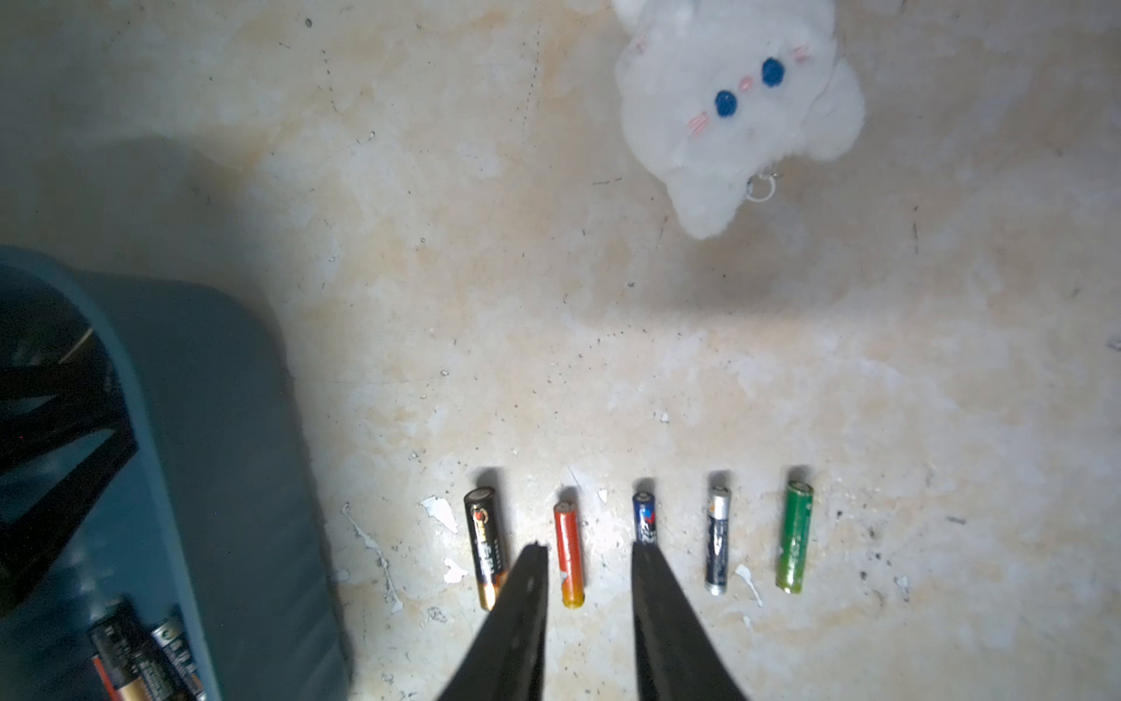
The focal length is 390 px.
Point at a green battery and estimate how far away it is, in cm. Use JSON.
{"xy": [800, 492], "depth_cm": 16.0}
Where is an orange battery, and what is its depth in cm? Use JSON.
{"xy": [566, 517], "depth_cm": 17.1}
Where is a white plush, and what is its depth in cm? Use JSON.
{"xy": [702, 45], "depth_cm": 11.8}
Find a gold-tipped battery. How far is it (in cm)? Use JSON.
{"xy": [484, 529], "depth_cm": 17.0}
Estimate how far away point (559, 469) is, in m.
0.178
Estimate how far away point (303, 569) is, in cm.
17.4
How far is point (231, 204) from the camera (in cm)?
18.0
